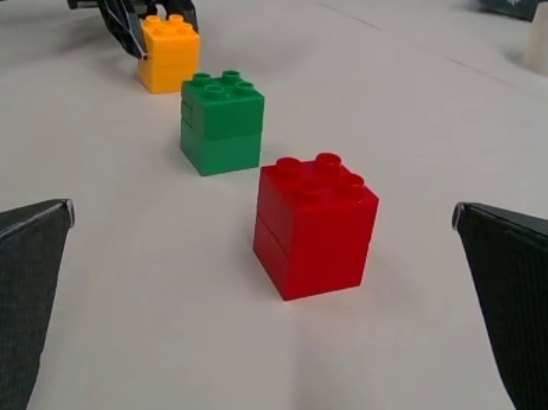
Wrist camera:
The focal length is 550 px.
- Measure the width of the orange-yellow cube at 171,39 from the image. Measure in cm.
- 3 cm
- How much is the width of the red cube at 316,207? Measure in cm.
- 4 cm
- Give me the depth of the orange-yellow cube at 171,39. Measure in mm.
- 338 mm
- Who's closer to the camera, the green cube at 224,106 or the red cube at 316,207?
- the red cube
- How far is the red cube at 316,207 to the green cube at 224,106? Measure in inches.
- 4 in
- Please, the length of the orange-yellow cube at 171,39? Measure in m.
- 0.05 m
